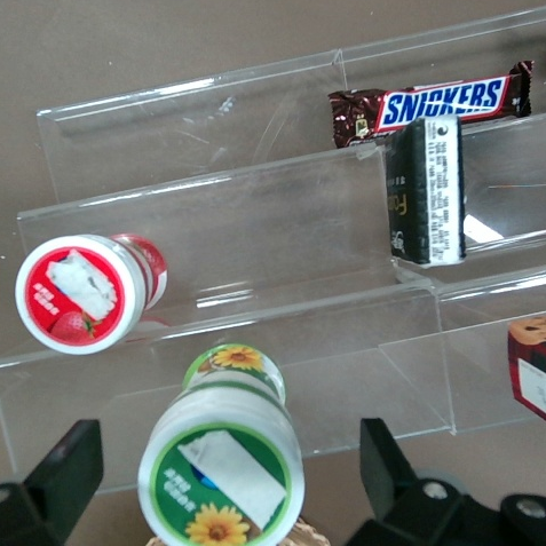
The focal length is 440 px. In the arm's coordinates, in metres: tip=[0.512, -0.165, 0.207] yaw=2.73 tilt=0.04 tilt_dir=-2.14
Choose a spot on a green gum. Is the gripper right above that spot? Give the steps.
Green gum: pixel (220, 477)
Spot straight below the gripper: (232, 423)
Offset right in the image: about -0.004 m
Offset up in the image: about -0.011 m
Image right, in the arm's axes = (cos(yaw), sin(yaw)) = (cos(2.73), sin(2.73)) = (-0.916, 0.400)
Image up, in the arm's axes = (-sin(yaw), cos(yaw)) = (-0.400, -0.916)
Move = offset right * image right + offset up * image up = -0.004 * (-0.916, 0.400) + (-0.011) * (-0.400, -0.916) = (0.008, 0.008) m
New position = tip + move = (0.512, -0.165) + (0.008, 0.008) = (0.520, -0.157) m
Length of the move = sqrt(0.008^2 + 0.008^2) = 0.011 m
Lined up (within 0.02 m)? 0.011 < 0.02, so yes
